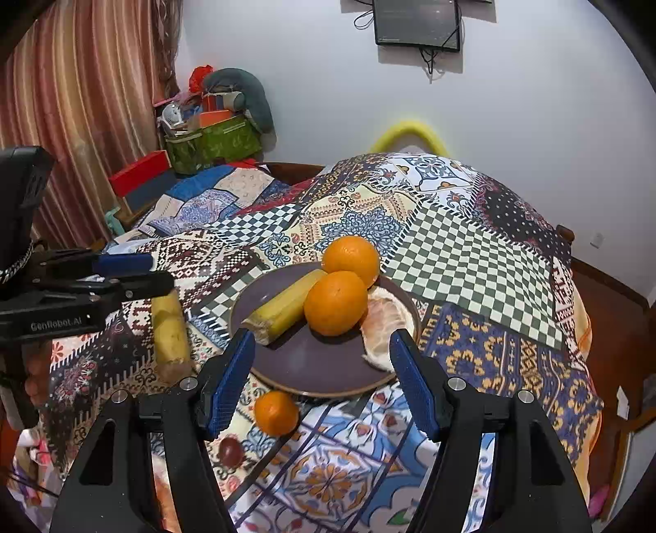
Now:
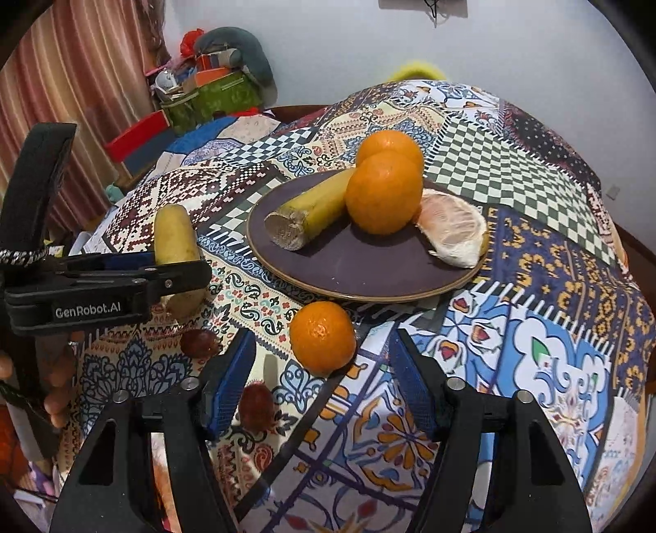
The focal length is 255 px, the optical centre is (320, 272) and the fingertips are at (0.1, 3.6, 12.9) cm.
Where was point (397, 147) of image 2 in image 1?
[354, 258]
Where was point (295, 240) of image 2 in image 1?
[263, 339]
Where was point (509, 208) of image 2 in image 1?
[453, 305]
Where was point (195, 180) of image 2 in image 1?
[190, 257]
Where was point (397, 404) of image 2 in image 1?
[321, 461]
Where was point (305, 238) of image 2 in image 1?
[271, 338]
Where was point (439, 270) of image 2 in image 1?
[369, 370]
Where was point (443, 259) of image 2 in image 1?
[371, 363]
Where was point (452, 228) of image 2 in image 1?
[385, 337]
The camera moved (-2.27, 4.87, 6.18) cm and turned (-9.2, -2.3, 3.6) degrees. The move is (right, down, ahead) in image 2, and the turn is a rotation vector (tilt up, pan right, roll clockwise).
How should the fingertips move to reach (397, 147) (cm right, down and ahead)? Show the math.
Match in image 1: (354, 258)
Lens distortion: too large to triangulate
Estimated depth ≈ 19.7 cm
Right of the camera ≈ 6.8 cm
Down from the camera ≈ -10.9 cm
Offset = (right, down, depth) - fingertips = (6.8, -10.9, 19.7) - (0.1, 3.6, 12.9) = (6.7, -14.5, 6.8) cm
Between the fingers? no
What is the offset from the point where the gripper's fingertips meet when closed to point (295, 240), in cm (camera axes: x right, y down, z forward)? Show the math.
Match in image 1: (263, 339)
Lens distortion: too large to triangulate
Estimated depth ≈ 16.7 cm
Right of the camera = (x - centre x) × depth / focal length = (295 - 320) × 16.7 / 255 = -1.6 cm
Down from the camera = (y - centre y) × depth / focal length = (240 - 272) × 16.7 / 255 = -2.1 cm
Offset = (right, down, depth) - fingertips = (-1.6, -2.1, 16.7) - (0.1, 3.6, 12.9) = (-1.7, -5.7, 3.8) cm
Between the fingers? no
